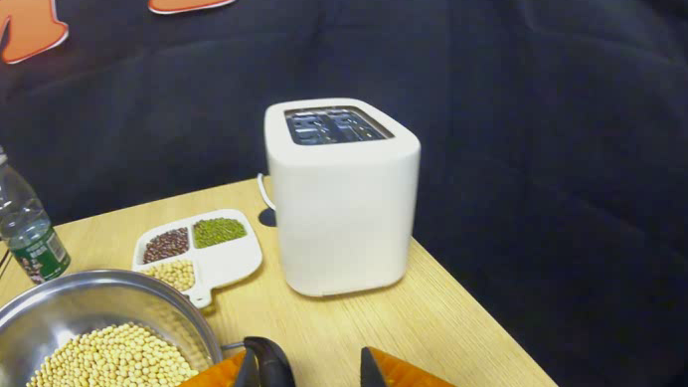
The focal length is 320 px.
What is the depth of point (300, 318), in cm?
28.6
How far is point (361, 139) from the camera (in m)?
0.26
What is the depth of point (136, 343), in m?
0.24
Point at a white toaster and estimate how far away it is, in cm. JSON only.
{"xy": [344, 154], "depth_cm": 22.9}
